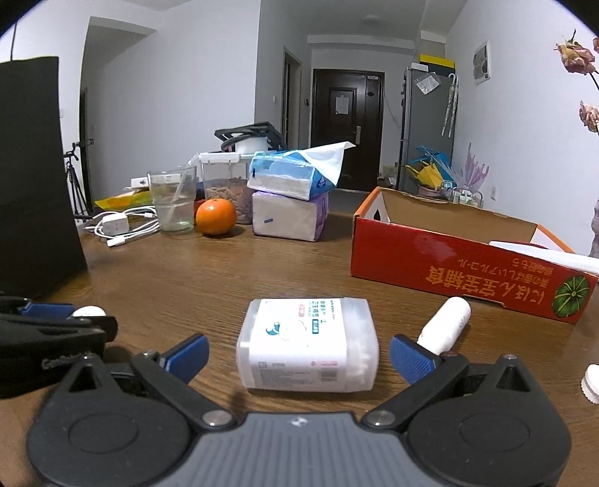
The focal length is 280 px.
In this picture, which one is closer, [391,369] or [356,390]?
[356,390]

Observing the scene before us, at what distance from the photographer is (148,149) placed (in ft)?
8.892

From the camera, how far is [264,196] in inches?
15.53

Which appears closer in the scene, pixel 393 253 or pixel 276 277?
pixel 393 253

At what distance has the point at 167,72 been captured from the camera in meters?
2.259

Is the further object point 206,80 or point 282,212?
point 206,80

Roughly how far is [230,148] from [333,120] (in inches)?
171.27

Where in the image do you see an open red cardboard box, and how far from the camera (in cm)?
(467, 262), 25.6 cm

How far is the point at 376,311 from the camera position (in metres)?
0.260

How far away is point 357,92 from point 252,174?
14.789 feet

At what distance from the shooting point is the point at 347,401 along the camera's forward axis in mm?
166

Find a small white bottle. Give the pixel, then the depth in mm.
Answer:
(445, 326), 197 mm

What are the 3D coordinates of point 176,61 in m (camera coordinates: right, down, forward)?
(-1.359, -2.290, 2.185)

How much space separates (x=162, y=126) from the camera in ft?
8.376

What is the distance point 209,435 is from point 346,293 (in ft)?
0.815

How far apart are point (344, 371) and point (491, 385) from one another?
3.83 inches

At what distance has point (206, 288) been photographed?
28.7 centimetres

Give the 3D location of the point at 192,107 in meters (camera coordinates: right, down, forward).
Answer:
(-1.127, -1.704, 2.407)

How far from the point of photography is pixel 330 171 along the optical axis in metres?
0.401
